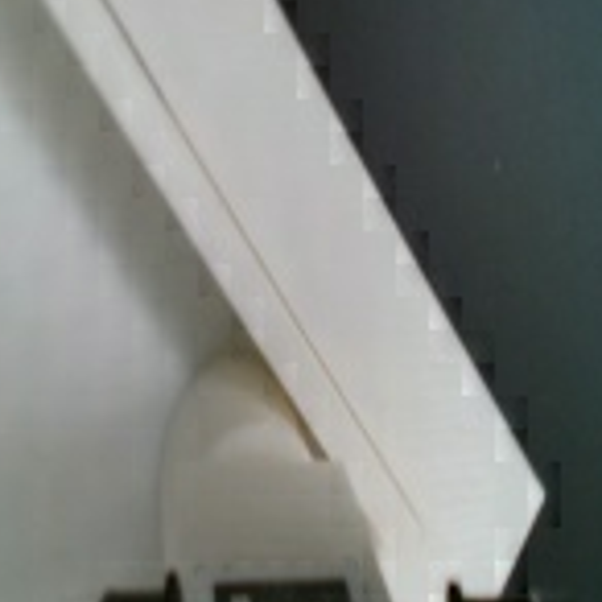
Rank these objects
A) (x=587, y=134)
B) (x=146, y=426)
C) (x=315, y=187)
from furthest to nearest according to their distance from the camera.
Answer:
(x=587, y=134), (x=146, y=426), (x=315, y=187)

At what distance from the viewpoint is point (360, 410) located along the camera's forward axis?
125 millimetres

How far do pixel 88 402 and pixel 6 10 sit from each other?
47mm

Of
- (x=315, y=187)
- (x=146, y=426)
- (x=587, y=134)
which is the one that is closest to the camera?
(x=315, y=187)

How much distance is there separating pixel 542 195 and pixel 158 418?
9.7cm

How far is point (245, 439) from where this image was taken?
12.1 cm

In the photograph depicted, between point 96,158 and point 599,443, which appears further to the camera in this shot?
point 599,443

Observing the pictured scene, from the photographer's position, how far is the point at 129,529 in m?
0.142

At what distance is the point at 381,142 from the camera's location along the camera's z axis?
0.151m

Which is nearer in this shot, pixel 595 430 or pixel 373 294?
pixel 373 294

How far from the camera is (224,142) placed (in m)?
0.112

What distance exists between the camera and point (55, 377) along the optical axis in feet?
0.439

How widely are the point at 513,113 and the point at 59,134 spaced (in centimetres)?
10.4

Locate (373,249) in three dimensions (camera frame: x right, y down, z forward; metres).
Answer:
(0.013, -0.005, 0.122)

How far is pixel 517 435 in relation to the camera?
0.169 metres

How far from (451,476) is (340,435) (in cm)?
2.4

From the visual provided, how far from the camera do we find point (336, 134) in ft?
0.383

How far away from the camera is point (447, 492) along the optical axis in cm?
13.2

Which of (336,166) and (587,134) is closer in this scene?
(336,166)

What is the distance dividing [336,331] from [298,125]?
0.023 metres

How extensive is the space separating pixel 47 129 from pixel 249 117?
4.4 cm

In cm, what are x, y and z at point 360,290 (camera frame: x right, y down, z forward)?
(1.1, -0.1, 12.2)

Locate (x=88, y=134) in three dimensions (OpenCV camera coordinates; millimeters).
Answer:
(-43, -19, 129)
